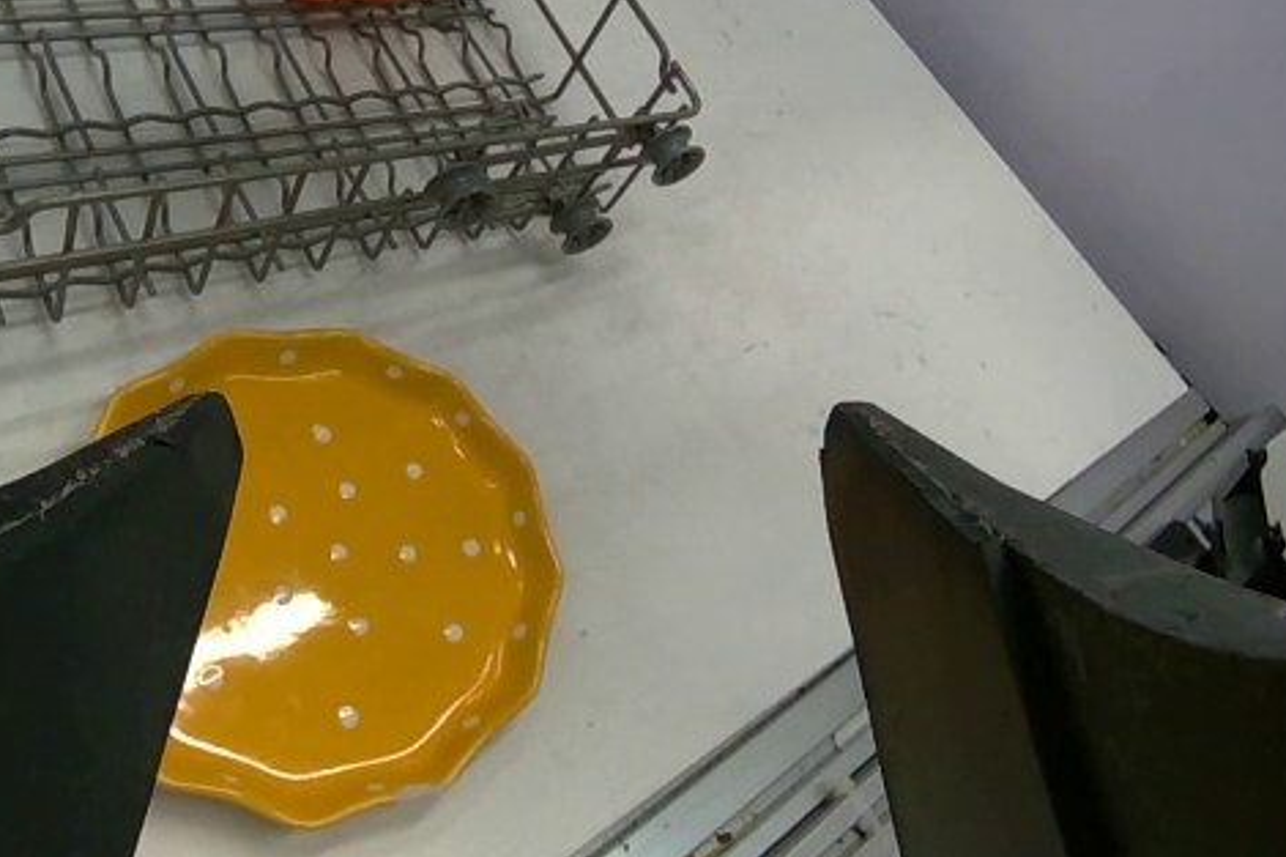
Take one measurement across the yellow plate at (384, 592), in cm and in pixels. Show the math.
True size ≈ 18.9 cm
Opposite edges: (297, 332), (383, 801)
Size in the image = sqrt((383 - 297)^2 + (801 - 332)^2) = 477 px
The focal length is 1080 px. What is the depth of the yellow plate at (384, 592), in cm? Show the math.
Distance = focal length * true size / size in the image = 1080 * 18.9 / 477 = 42.8 cm
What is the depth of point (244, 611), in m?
0.400
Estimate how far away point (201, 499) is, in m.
0.137
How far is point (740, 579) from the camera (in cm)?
51.2
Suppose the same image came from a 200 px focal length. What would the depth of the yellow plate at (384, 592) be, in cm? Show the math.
Distance = focal length * true size / size in the image = 200 * 18.9 / 477 = 7.9 cm
